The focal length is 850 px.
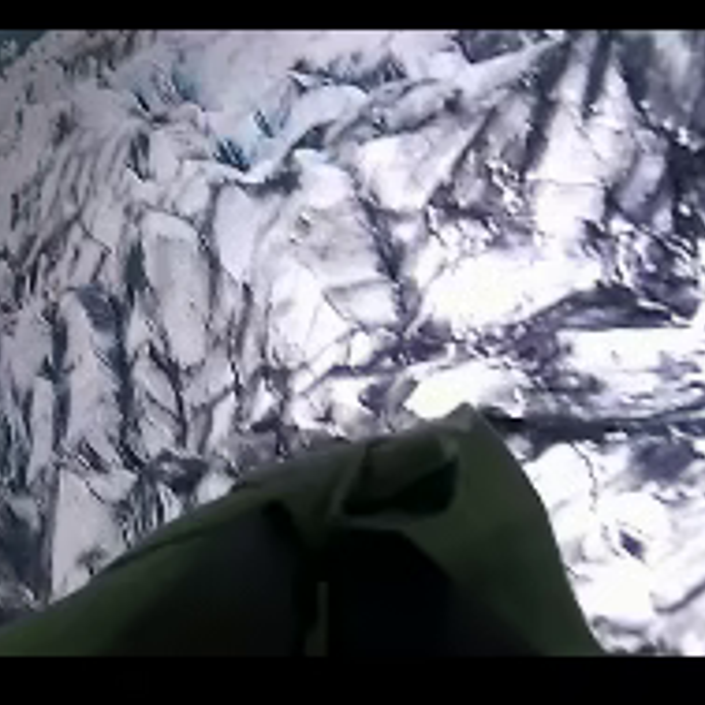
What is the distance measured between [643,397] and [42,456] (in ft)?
0.74

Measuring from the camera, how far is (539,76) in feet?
0.83

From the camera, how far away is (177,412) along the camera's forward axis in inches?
11.99

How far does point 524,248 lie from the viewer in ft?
0.83

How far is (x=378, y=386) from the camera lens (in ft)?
0.89

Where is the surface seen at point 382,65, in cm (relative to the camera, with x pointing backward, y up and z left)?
(-27.5, 9.0, -0.9)

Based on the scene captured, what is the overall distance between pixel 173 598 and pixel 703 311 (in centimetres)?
17.6

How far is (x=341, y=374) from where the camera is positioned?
0.28 meters

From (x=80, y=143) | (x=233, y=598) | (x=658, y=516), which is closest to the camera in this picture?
(x=233, y=598)

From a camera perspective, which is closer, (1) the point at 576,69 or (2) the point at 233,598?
(2) the point at 233,598

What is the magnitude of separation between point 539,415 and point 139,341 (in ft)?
0.49

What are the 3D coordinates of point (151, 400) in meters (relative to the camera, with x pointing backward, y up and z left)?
(-0.310, -0.018, 0.074)

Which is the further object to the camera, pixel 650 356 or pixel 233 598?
pixel 650 356

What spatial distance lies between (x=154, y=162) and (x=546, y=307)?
0.503ft

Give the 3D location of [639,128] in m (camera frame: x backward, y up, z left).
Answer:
(-0.241, 0.060, -0.077)

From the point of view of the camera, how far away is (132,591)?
10.7 cm

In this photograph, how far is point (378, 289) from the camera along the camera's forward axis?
27.2cm

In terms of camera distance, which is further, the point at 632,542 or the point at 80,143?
the point at 80,143

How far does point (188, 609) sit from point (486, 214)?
18.2cm

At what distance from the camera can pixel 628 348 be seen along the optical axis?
0.24 meters

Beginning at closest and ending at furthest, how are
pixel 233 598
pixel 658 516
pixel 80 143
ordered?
1. pixel 233 598
2. pixel 658 516
3. pixel 80 143

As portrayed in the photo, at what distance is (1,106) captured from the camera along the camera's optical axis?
347 millimetres

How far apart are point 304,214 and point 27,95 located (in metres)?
0.14
